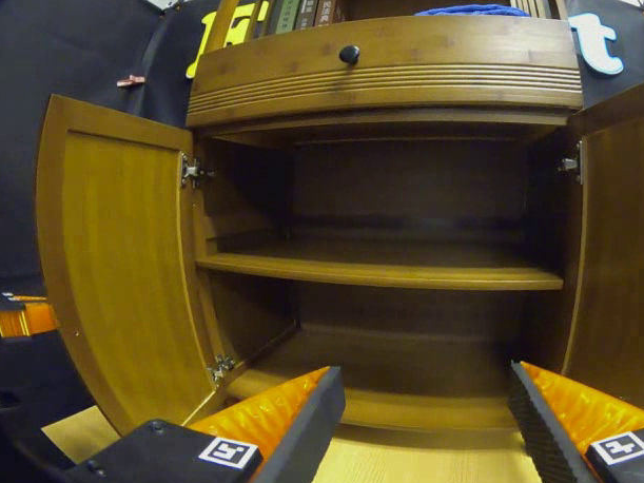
How much distance separates the camera from the surface at 403,155? Measure in centimetres.
69.3 centimeters
What's the depth to the wooden shoe cabinet located at 389,83? Measure in centimetres.
35.4 centimeters
Would you say the black knob located at 349,53 sits under 60 centimeters away from the camera?
Yes
